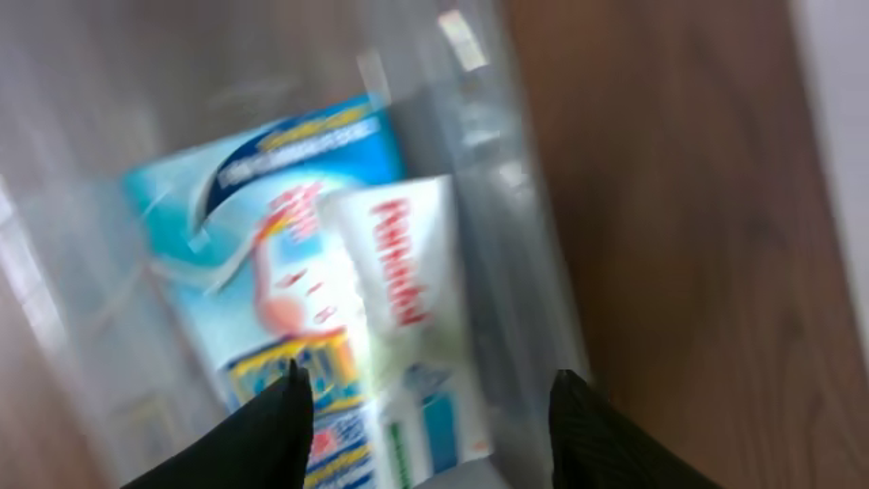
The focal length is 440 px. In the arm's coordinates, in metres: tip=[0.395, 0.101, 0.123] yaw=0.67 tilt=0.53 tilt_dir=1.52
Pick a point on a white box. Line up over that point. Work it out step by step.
White box: at (406, 313)
Where the gripper would land: (352, 322)
Offset right in the picture ≈ 0.021 m
Offset up in the picture ≈ 0.004 m
Picture right, in the arm's axes = (cos(yaw), sin(yaw)) = (cos(0.67), sin(0.67)) = (0.784, 0.621)
Picture up, in the arm's axes = (-sin(yaw), cos(yaw)) = (-0.621, 0.784)
Move = offset right · picture right + offset up · picture up = 0.021 · (0.784, 0.621) + 0.004 · (-0.621, 0.784) = (0.014, 0.016) m
Goal = tip + move = (0.395, 0.101) + (0.014, 0.016) = (0.409, 0.117) m
Distance to move = √(0.014² + 0.016²) = 0.021 m
Already lined up (within 0.02 m)? 0.021 ≥ 0.02, so no
